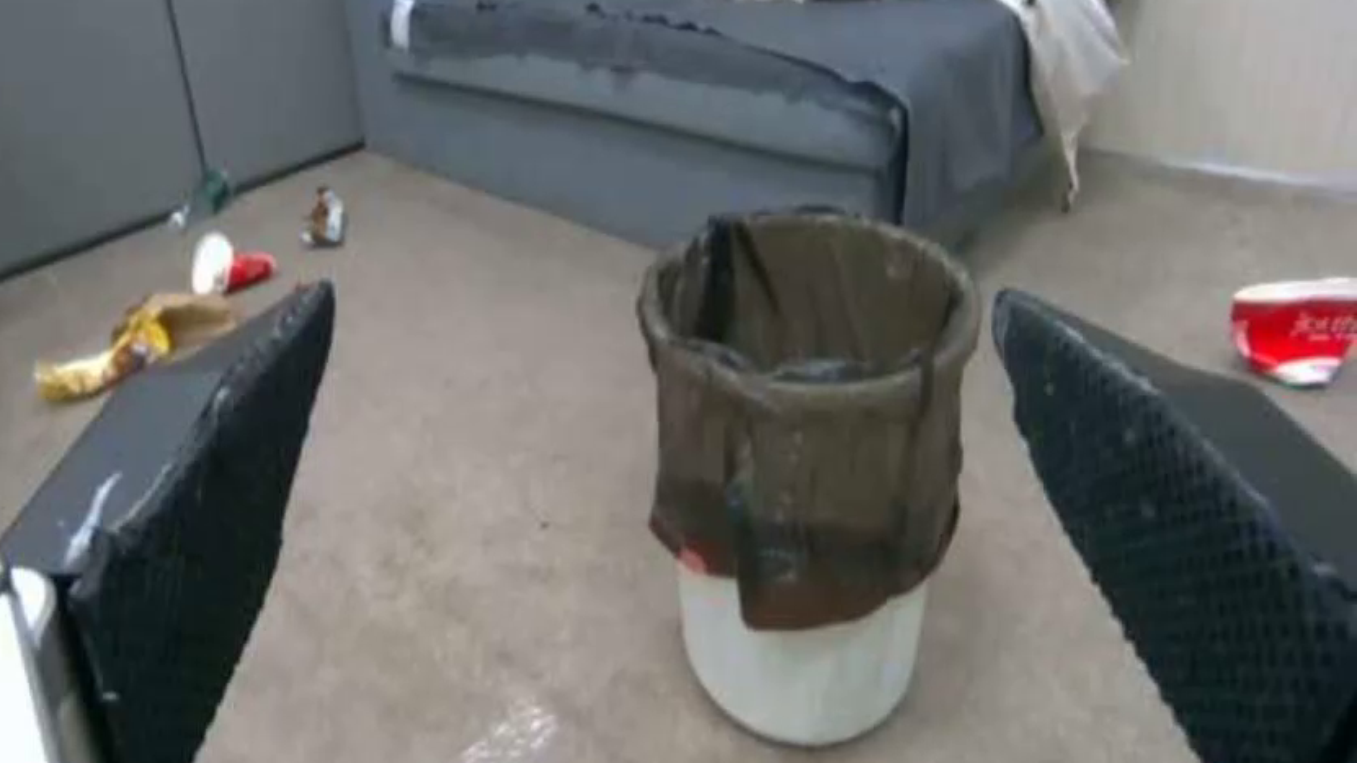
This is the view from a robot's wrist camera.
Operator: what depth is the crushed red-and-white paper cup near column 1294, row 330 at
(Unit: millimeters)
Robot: 896 millimeters
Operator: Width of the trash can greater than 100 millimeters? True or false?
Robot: True
